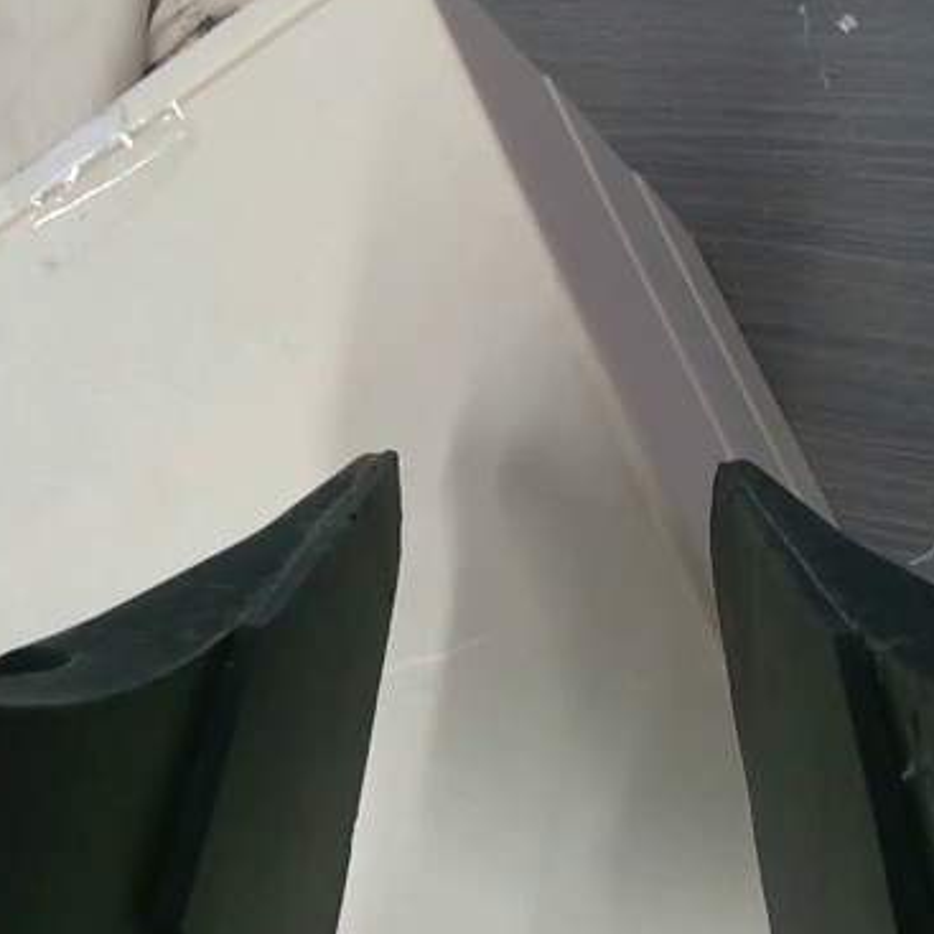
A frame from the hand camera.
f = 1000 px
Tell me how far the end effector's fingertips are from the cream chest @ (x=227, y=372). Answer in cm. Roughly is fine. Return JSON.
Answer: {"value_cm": 7}
